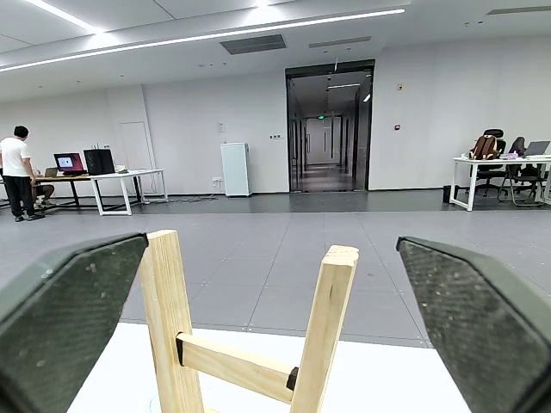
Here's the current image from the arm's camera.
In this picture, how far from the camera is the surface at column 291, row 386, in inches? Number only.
7.3
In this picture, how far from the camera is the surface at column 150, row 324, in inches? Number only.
8.2
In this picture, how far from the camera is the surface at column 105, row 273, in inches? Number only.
2.9
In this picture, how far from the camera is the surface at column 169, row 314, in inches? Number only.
8.2
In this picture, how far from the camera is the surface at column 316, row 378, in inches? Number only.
6.3
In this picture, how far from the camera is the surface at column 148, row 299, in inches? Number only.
7.9
